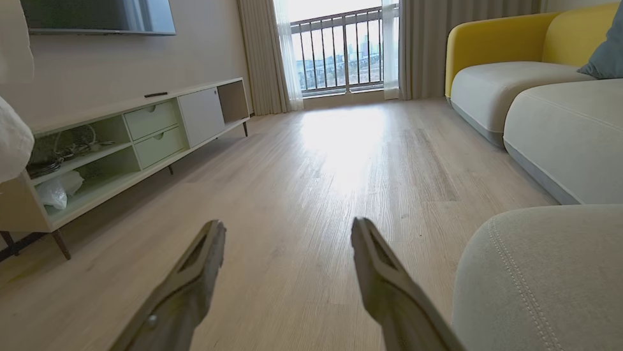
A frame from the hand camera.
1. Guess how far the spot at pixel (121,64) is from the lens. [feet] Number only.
5.9
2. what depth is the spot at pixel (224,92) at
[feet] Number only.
7.7
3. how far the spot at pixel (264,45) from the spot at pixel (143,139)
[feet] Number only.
7.4
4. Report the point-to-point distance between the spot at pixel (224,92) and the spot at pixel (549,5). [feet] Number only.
9.1
